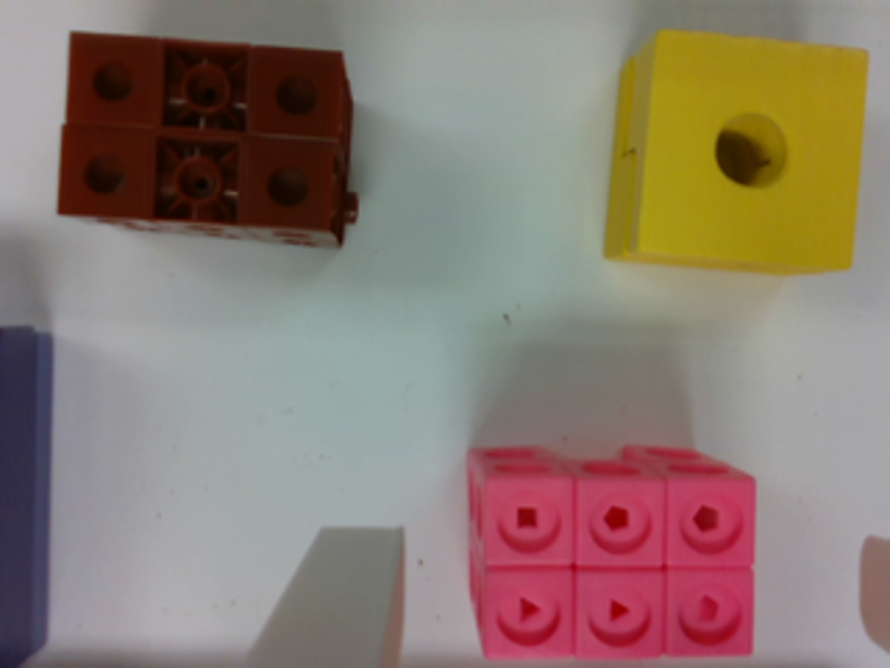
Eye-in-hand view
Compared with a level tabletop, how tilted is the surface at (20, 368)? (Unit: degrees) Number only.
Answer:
90
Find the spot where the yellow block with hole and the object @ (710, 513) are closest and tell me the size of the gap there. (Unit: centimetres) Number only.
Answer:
4.5
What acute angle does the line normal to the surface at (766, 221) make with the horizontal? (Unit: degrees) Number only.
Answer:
89
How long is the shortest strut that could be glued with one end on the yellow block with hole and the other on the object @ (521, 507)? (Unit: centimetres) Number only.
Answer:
5.0
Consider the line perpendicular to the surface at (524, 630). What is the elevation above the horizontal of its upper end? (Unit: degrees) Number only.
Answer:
77
